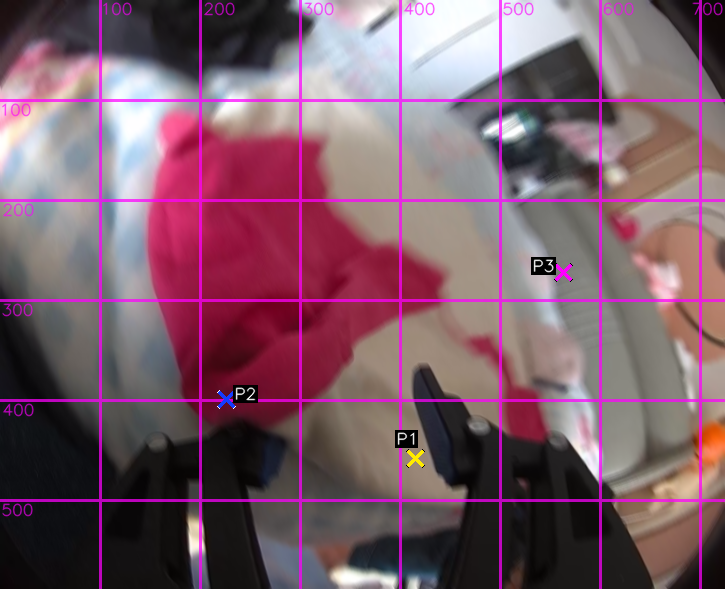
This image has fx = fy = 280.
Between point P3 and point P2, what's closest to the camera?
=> Point P2
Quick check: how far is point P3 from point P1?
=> Approximately 117.8 centimetres
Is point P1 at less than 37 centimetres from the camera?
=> Yes
